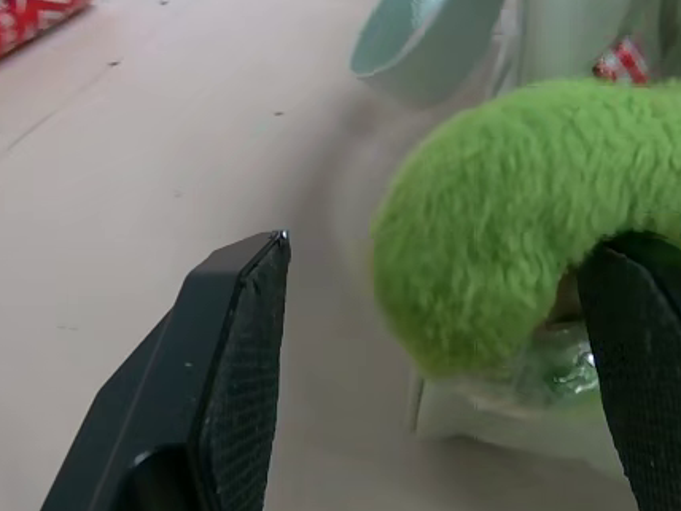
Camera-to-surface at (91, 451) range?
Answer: 6.3 cm
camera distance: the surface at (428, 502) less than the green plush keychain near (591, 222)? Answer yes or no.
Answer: No
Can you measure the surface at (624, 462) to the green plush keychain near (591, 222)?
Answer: 3.3 cm
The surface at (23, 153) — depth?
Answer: 27.0 cm
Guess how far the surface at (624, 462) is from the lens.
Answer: 8.4 cm
